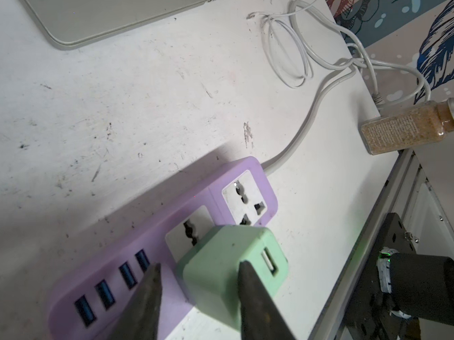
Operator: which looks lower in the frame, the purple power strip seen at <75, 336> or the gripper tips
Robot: The purple power strip seen at <75, 336>.
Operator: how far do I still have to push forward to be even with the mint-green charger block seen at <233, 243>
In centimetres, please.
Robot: 1.9 centimetres.
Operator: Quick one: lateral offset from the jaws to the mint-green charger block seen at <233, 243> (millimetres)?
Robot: Right: 19 millimetres.
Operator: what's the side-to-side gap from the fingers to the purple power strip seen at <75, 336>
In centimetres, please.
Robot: Left: 5.3 centimetres.
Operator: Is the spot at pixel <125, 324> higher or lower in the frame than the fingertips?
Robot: Lower.
